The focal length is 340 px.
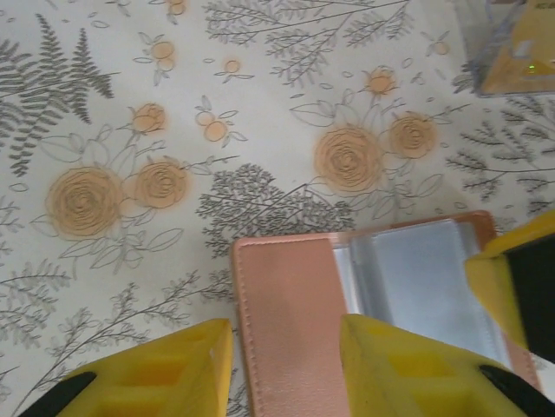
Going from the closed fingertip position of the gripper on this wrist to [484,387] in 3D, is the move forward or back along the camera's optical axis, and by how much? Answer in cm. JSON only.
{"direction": "back", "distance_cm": 3.7}

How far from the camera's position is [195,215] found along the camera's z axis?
0.602ft

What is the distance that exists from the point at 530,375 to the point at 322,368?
114mm

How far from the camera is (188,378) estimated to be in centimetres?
6.2

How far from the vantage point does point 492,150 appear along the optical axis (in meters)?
0.201

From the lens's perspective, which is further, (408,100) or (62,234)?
(408,100)

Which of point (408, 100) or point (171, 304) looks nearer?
point (171, 304)

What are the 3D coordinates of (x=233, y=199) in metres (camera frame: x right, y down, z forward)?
(-0.026, -0.005, 0.186)

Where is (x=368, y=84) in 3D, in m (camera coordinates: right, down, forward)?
(0.053, -0.076, 0.205)

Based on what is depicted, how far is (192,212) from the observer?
0.184 meters

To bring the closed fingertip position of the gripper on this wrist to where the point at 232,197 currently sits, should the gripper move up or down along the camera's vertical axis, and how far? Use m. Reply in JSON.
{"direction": "up", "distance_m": 0.041}

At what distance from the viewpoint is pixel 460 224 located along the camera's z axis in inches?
7.44

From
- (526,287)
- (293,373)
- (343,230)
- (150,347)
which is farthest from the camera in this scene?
(343,230)

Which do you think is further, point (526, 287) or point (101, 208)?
point (101, 208)

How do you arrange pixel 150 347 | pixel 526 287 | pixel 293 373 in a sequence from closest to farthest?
pixel 150 347 < pixel 526 287 < pixel 293 373

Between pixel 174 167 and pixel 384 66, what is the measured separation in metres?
0.141

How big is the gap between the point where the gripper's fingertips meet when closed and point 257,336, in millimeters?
49

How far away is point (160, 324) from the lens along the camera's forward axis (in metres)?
0.172

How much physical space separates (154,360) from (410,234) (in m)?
0.152

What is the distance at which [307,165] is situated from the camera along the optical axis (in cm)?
19.3

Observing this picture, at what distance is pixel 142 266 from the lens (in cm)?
17.7

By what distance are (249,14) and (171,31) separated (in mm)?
49

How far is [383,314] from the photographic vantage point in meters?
0.177

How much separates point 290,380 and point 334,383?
0.021 meters

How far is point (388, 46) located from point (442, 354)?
197 millimetres

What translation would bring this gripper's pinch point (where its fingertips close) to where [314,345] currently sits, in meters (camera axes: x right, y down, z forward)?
(0.013, 0.025, 0.053)

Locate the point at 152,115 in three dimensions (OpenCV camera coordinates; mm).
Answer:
(-74, -54, 193)
